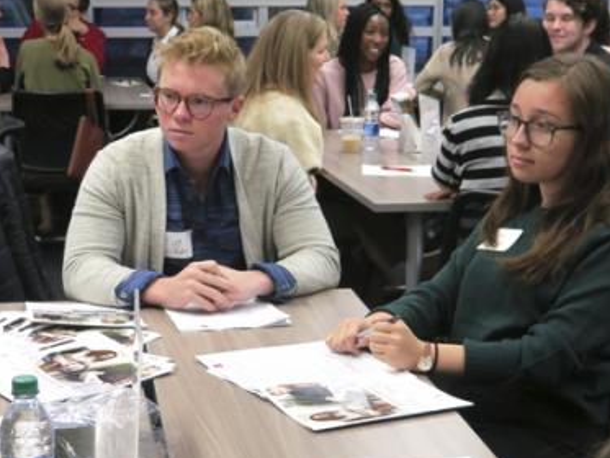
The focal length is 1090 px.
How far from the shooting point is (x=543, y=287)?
2.25m

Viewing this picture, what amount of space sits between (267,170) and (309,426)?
42.5 inches

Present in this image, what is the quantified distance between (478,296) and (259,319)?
48 centimetres

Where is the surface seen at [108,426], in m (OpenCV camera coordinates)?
(-0.28, 0.28, 1.56)

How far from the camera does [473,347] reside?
2134mm

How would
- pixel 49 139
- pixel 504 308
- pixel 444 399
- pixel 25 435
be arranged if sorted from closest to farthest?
pixel 25 435
pixel 444 399
pixel 504 308
pixel 49 139

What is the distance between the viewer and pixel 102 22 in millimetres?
9471

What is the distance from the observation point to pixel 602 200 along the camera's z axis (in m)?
2.27

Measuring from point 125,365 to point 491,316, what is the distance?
2.62 ft

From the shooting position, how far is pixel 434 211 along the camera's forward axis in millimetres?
4033

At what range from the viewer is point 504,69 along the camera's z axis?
4063 mm

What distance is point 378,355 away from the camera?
2047 millimetres

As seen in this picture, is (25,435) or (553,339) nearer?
(25,435)

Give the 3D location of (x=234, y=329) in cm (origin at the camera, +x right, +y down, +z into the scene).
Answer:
(-15, 21, 226)

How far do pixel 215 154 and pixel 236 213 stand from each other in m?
0.15

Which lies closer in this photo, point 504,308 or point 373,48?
point 504,308

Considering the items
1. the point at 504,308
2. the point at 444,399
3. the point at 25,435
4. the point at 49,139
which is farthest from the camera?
the point at 49,139

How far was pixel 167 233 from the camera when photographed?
2.65 m

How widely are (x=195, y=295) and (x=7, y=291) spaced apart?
0.68 m

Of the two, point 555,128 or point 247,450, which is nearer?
point 247,450

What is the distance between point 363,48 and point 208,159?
333 cm

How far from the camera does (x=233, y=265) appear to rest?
2720mm

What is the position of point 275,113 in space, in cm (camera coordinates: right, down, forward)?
(-12, -47, 443)
